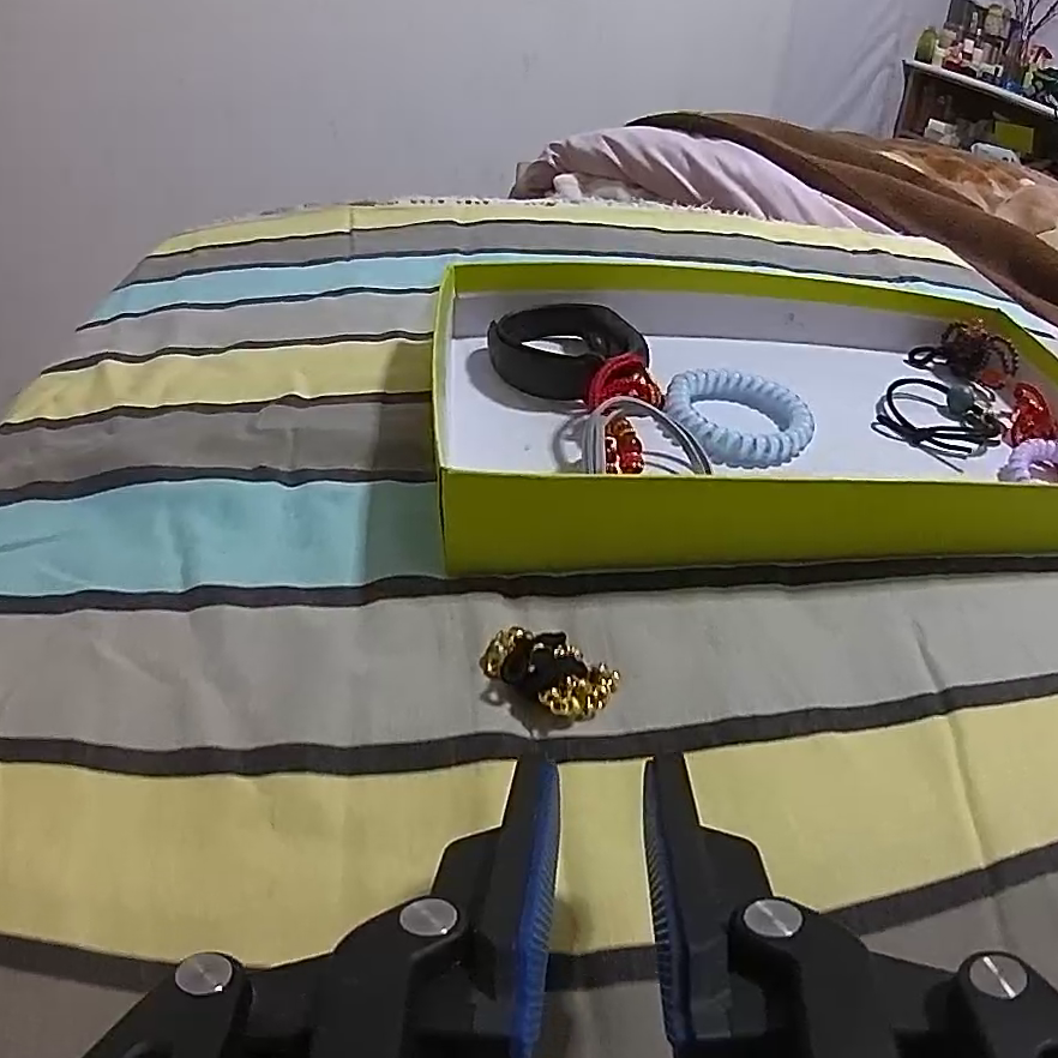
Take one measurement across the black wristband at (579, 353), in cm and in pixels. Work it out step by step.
True span ≈ 5.9 cm
Edges: (488, 353), (647, 353)
Span in pixels = 647 - 488 = 159 px
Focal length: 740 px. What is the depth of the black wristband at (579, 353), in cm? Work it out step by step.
Depth = focal length · true span / span in pixels = 740 · 5.9 / 159 = 27.5 cm
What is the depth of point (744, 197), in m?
0.625
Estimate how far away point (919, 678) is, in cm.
19.1
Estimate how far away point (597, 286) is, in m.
0.297
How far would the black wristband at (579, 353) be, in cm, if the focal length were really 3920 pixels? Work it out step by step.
Depth = focal length · true span / span in pixels = 3920 · 5.9 / 159 = 145.5 cm
